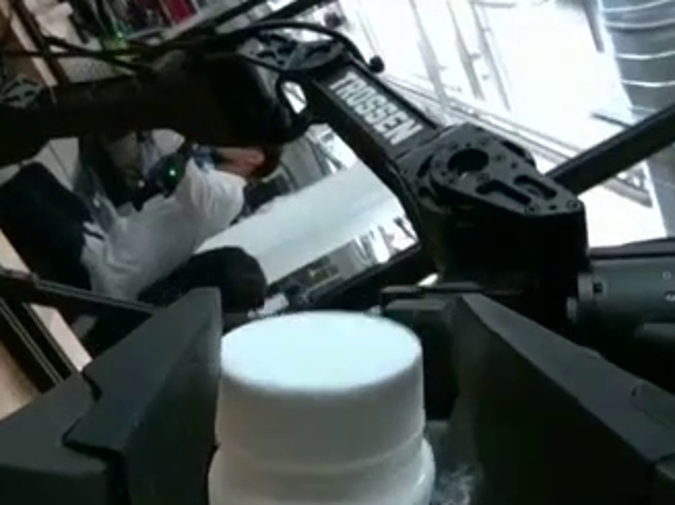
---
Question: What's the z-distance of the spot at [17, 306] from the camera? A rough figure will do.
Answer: 71 cm or so.

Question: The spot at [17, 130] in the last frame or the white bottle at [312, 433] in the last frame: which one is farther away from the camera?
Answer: The spot at [17, 130] in the last frame, I'd say.

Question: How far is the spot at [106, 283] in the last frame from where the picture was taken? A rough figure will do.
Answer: Somewhere near 208 cm.

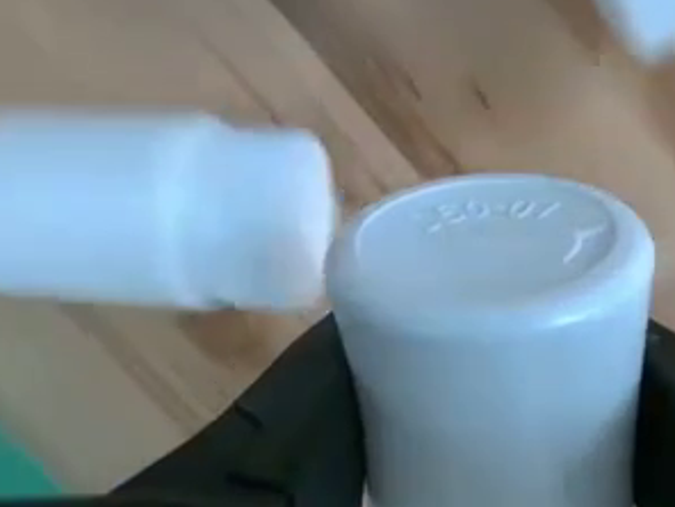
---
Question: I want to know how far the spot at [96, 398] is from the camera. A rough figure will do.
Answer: It's 21 cm away.

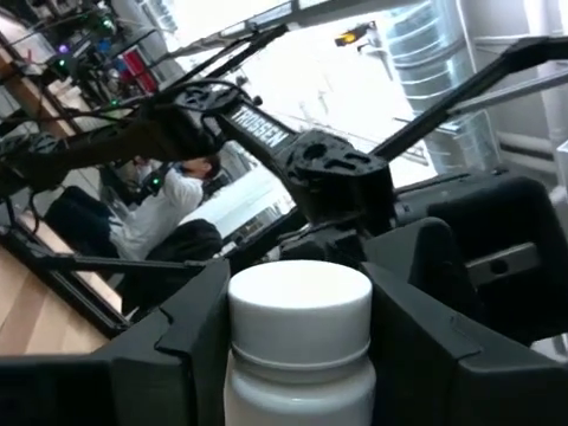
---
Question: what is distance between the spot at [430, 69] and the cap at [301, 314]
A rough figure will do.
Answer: Best guess: 282 cm.

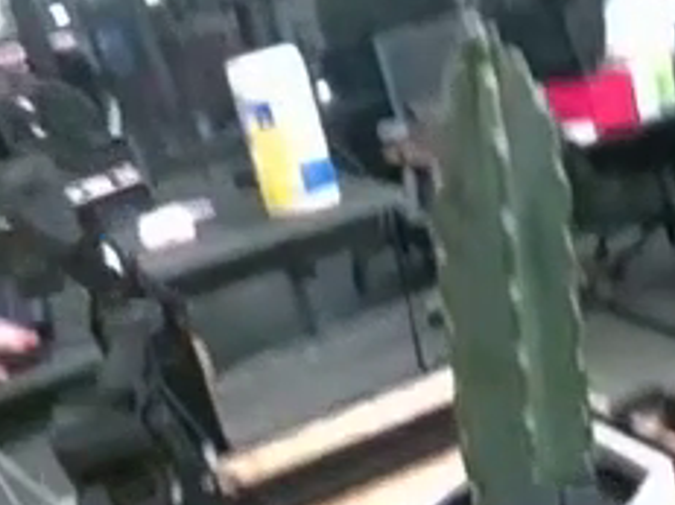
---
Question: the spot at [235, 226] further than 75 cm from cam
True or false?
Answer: True.

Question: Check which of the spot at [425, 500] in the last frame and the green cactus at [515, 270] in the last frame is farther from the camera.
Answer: the spot at [425, 500] in the last frame

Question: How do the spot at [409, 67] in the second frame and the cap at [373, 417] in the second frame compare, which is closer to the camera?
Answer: The nearer one is the cap at [373, 417] in the second frame.

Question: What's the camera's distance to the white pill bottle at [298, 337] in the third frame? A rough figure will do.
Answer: Somewhere near 8 cm.

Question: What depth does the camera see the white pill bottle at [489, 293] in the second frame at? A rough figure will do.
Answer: The depth is 7 cm.

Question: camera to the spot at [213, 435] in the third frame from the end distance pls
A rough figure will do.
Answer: That's 7 cm.

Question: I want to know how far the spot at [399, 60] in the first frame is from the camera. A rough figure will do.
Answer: That's 539 cm.

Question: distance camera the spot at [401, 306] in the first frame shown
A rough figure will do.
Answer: The depth is 23 cm.

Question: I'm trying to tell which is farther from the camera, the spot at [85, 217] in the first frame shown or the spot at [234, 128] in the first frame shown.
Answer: Looks like the spot at [85, 217] in the first frame shown.

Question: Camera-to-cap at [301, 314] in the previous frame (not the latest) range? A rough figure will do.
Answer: It's roughly 8 cm from the lens.

